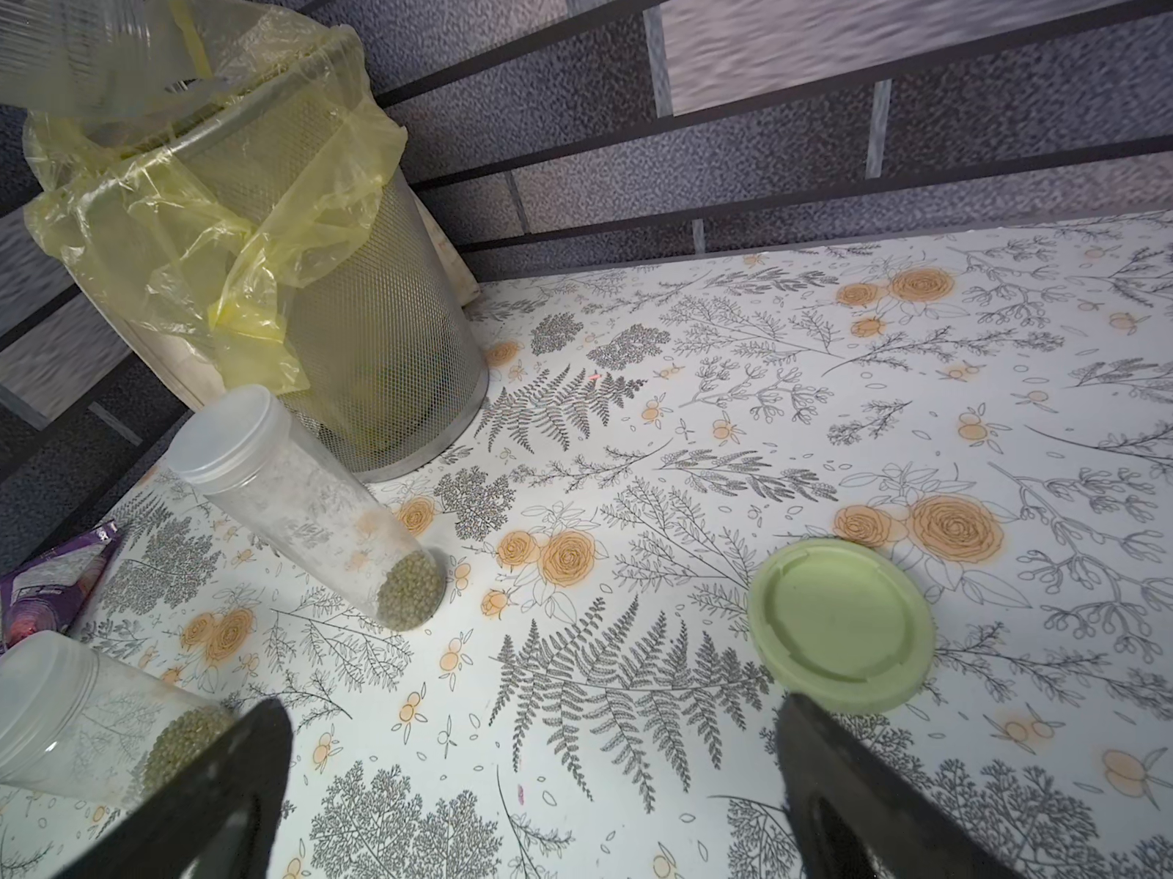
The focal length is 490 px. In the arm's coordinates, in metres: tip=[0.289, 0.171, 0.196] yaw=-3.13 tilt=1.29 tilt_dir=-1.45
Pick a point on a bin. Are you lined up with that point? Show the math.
Bin: at (364, 305)
Where the gripper would land if lowered straight down: (676, 875)
Offset right in the picture ≈ -0.136 m
Offset up in the picture ≈ 0.281 m
Picture right, in the arm's axes = (cos(yaw), sin(yaw)) = (cos(-3.13), sin(-3.13)) = (-1.000, -0.012)
Picture up, in the arm's axes = (-sin(yaw), cos(yaw)) = (0.012, -1.000)
Move = offset right * picture right + offset up * picture up = -0.136 * (-1.000, -0.012) + 0.281 * (0.012, -1.000) = (0.139, -0.279) m
Target = tip + move = (0.289, 0.171) + (0.139, -0.279) = (0.428, -0.108) m
Distance to move = sqrt(0.139^2 + (-0.279)^2) = 0.312 m
Lined up (within 0.02 m)? 0.312 >= 0.02, so no
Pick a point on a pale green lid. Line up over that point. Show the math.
Pale green lid: at (841, 623)
Where the gripper would land if lowered straight down: (676, 875)
Offset right in the picture ≈ 0.102 m
Offset up in the picture ≈ 0.087 m
Picture right, in the arm's axes = (cos(yaw), sin(yaw)) = (cos(-3.13), sin(-3.13)) = (-1.000, -0.012)
Picture up, in the arm's axes = (-sin(yaw), cos(yaw)) = (0.012, -1.000)
Move = offset right * picture right + offset up * picture up = 0.102 * (-1.000, -0.012) + 0.087 * (0.012, -1.000) = (-0.101, -0.088) m
Target = tip + move = (0.289, 0.171) + (-0.101, -0.088) = (0.188, 0.083) m
Distance to move = sqrt((-0.101)^2 + (-0.088)^2) = 0.134 m
Already lined up (within 0.02 m)? 0.134 >= 0.02, so no
